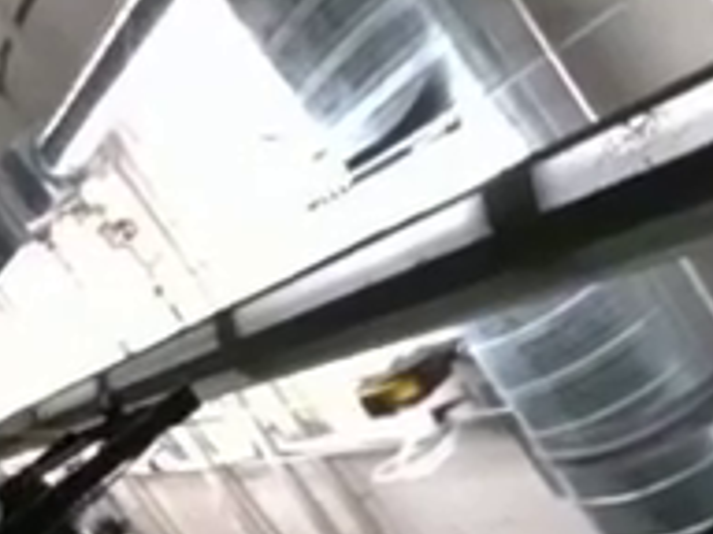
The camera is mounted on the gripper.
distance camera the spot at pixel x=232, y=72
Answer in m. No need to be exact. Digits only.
3.6
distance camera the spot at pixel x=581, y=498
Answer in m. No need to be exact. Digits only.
3.1
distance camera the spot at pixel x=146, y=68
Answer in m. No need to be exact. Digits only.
3.9
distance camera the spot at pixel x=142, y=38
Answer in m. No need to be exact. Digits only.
3.7
